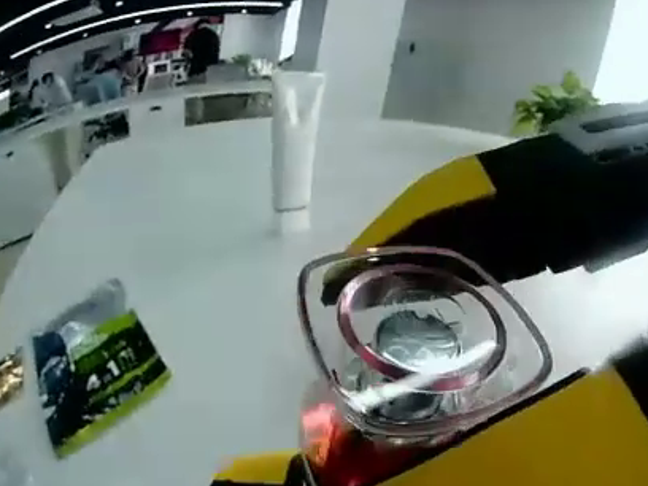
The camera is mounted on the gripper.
[request] What distance is the upright tube at 297,135 from the camera at?
A. 0.34 m
B. 0.72 m
[reply] A
[request] Can you tell how far pixel 386,65 is from the camera?
A. 11.80 m
B. 7.07 m
C. 4.23 m
D. 2.54 m
[reply] D
[request] Next: pixel 466,177 or pixel 224,183, which is closer to the camera?
A. pixel 466,177
B. pixel 224,183
[reply] A
